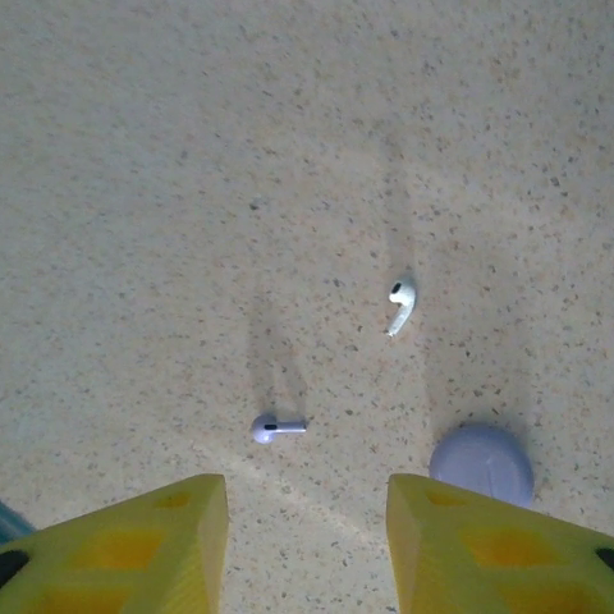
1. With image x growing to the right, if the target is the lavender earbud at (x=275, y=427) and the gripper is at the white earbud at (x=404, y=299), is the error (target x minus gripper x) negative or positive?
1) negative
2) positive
1
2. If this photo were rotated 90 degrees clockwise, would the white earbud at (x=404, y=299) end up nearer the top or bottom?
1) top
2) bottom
2
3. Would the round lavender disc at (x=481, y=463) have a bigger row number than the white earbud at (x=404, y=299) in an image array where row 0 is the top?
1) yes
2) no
1
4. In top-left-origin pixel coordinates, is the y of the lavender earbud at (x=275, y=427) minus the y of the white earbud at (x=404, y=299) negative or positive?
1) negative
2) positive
2
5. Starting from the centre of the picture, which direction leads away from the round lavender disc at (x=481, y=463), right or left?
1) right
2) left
2
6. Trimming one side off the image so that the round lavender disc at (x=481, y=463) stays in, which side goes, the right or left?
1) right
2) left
2
